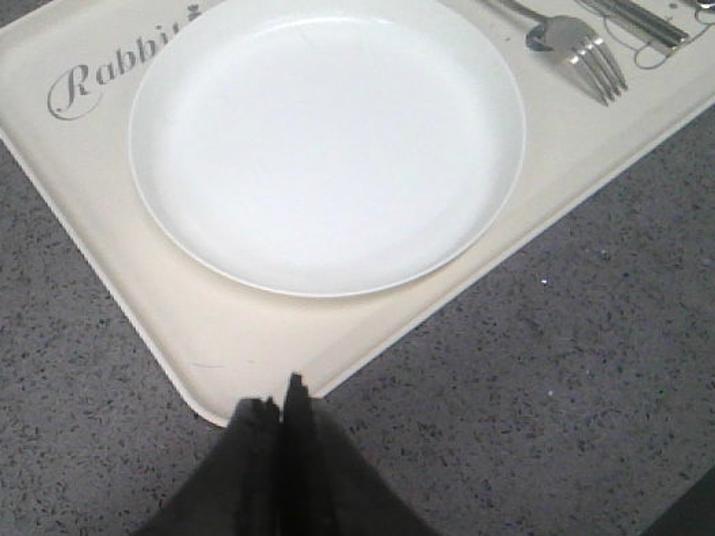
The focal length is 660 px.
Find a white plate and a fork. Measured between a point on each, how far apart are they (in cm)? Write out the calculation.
White plate: pixel (327, 148), depth ≈ 32.8 cm
Fork: pixel (565, 34), depth ≈ 35.0 cm
Gap in the image plane ≈ 14.0 cm
Depth gap = 35.0 - 32.8 = 2.2 cm
Total distance = √(gap in the image plane² + depth gap²) = √(14.0² + 2.2²) = 14.2 cm
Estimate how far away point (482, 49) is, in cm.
33.0
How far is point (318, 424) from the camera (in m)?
0.10
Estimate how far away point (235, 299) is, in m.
0.30
